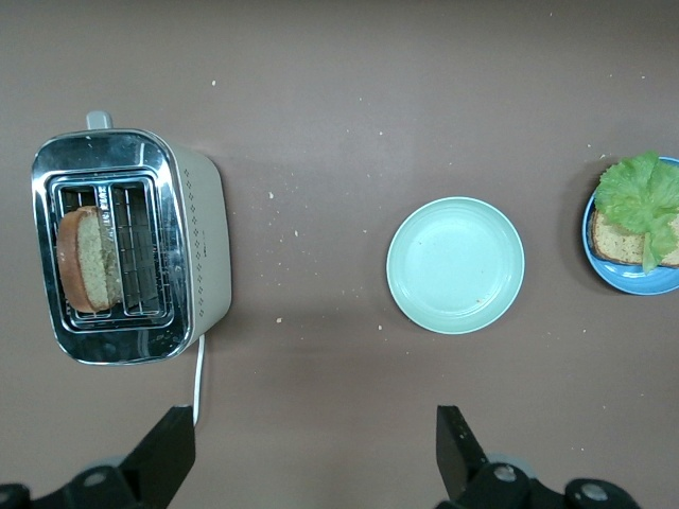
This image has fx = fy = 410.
Q: To centre the toaster, which direction would be counterproductive to pan, left or right?
A) right B) left
A: A
Q: Which side edge, left or right, would the toaster leave the frame through if it took the longest horizontal path out?
A) left B) right
A: B
